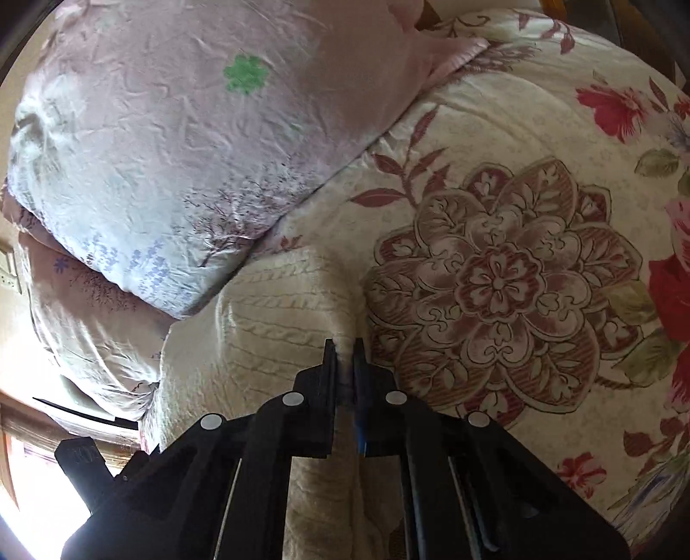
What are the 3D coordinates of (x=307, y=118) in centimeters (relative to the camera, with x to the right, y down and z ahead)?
(-2.3, -9.9, 14.0)

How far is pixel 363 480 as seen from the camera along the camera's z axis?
0.11 meters

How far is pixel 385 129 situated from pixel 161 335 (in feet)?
1.20

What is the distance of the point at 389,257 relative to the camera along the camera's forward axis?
149mm

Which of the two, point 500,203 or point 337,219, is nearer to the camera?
point 500,203

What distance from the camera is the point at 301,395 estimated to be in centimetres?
8.0

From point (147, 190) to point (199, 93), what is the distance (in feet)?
0.26

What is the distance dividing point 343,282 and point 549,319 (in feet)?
0.35

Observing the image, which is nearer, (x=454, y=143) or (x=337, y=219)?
(x=454, y=143)

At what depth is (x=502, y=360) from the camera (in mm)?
94

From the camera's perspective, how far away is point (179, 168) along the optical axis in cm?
13.4

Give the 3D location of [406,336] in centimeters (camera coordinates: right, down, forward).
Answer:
(3.0, 2.8, 12.7)

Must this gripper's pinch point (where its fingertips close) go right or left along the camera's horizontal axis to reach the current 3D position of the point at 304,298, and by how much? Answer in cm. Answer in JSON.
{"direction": "left", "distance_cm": 2.4}

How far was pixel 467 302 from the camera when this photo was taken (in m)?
0.11

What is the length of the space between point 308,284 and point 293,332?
1.16 inches

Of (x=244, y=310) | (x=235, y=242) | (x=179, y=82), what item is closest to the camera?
(x=179, y=82)

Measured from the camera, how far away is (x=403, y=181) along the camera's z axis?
0.16m

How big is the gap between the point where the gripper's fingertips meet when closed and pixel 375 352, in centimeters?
1.6

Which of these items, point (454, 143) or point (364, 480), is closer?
point (364, 480)

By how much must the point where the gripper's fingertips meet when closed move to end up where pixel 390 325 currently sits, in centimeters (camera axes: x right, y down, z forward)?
(2.2, -1.3, 0.5)

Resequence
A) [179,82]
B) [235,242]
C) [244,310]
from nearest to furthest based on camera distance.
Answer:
[179,82]
[244,310]
[235,242]

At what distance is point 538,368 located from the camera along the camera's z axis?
0.269 feet

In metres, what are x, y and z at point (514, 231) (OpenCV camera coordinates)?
(0.080, -0.023, 0.105)

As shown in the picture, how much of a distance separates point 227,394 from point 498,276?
0.544ft

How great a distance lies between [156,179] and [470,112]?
8.36 inches

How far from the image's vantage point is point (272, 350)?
0.14 m

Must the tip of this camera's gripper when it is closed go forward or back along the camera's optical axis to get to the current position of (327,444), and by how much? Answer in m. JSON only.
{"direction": "back", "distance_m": 0.063}
